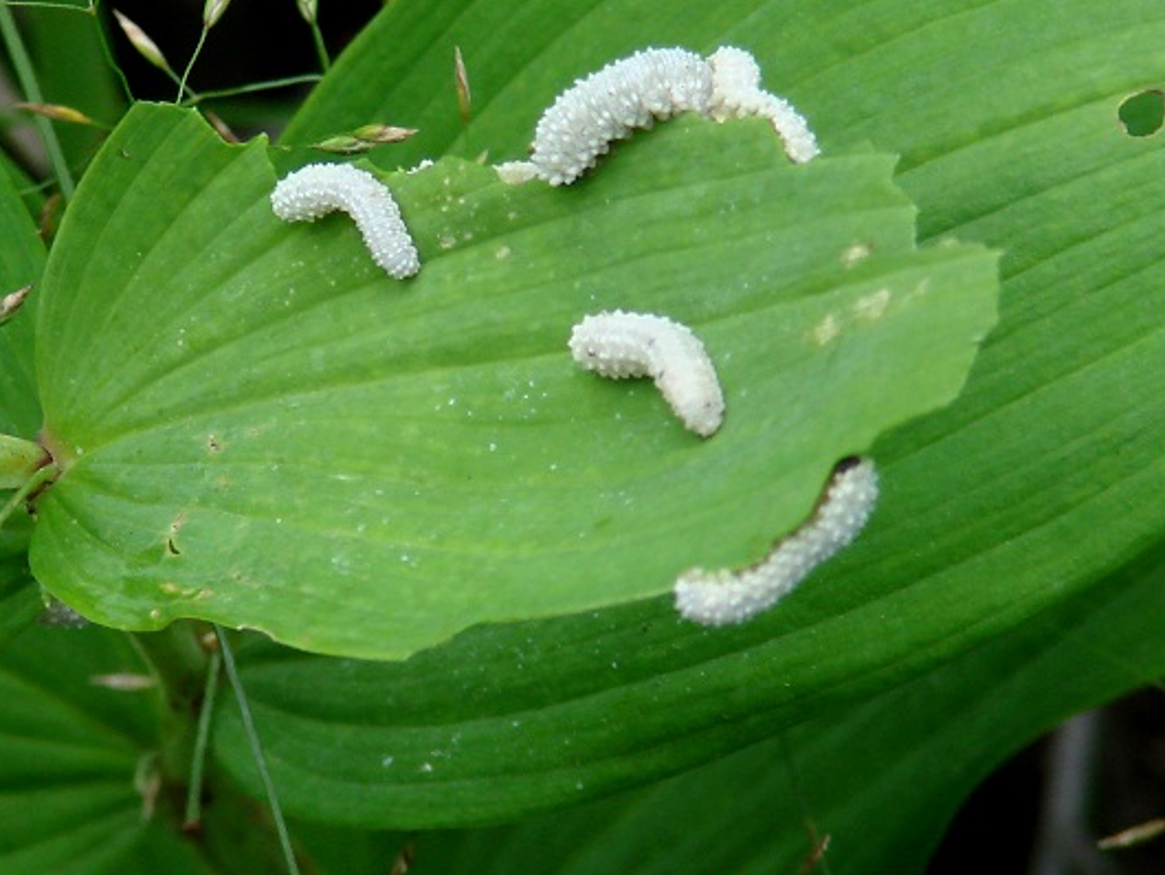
**Question:** How wide should I open the fingers to get around the broad ribbed leaf at pixel (464,381)?
**Answer:** ~0.028 meters

**Question:** Give me a length estimate for the broad ribbed leaf at pixel (464,381).
**Answer:** ~0.058 meters

